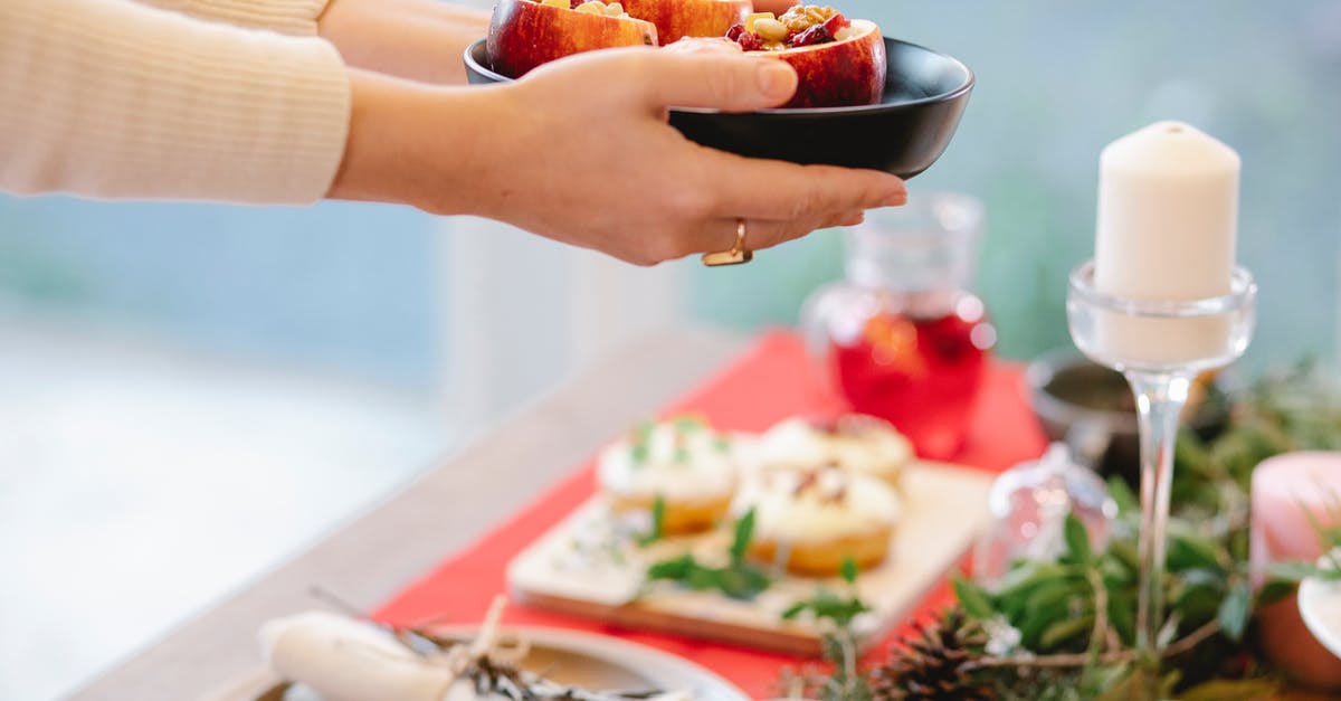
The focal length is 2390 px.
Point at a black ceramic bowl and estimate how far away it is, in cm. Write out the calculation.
Pixel: (836, 128)
Opposite edges: (469, 79), (957, 120)
Size in pixels = √((957 - 469)² + (120 - 79)²) = 490 px
True size ≈ 19.6 cm
Depth = focal length · true size / size in pixels = 2390 · 19.6 / 490 = 95.6 cm
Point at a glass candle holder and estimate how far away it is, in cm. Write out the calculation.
Pixel: (1159, 398)
Opposite edges: (1151, 692), (1162, 301)
Size in pixels = √((1162 - 1151)² + (692 - 301)²) = 391 px
True size ≈ 18.2 cm
Depth = focal length · true size / size in pixels = 2390 · 18.2 / 391 = 111.2 cm
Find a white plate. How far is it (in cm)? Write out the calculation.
Pixel: (555, 666)
Opposite edges: (217, 699), (740, 690)
Size in pixels = √((740 - 217)² + (699 - 690)²) = 523 px
True size ≈ 25.9 cm
Depth = focal length · true size / size in pixels = 2390 · 25.9 / 523 = 118.4 cm
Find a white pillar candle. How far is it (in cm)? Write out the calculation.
Pixel: (1167, 235)
Opposite edges: (1159, 359), (1172, 122)
Size in pixels = √((1172 - 1159)² + (359 - 122)²) = 237 px
True size ≈ 10.8 cm
Depth = focal length · true size / size in pixels = 2390 · 10.8 / 237 = 108.9 cm
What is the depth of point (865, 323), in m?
1.559
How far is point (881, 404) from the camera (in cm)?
157.4
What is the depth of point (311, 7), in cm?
115.2
